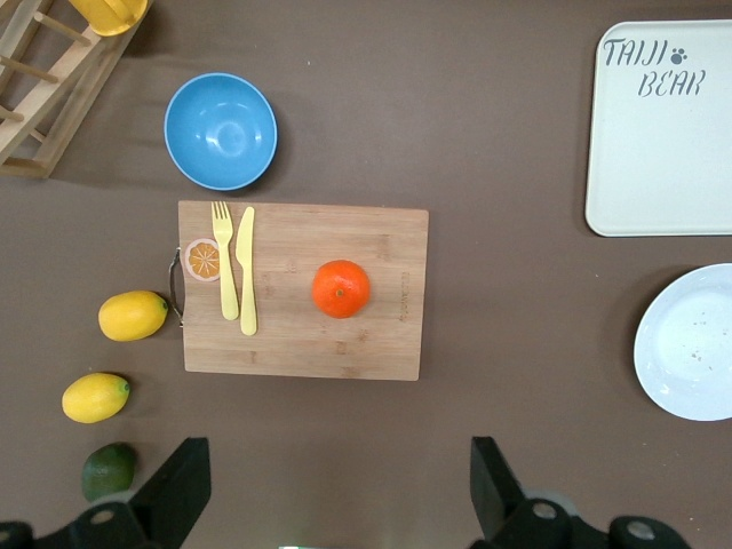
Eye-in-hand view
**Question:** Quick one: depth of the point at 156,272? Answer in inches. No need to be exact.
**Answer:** 24 in.

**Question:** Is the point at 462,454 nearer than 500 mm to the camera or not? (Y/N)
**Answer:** N.

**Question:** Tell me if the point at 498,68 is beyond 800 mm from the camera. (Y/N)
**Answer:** N.

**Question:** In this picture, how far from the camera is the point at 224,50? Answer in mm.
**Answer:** 558 mm.

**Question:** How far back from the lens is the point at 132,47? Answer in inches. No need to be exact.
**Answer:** 22 in.

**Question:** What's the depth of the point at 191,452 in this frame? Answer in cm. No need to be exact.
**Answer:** 14 cm.

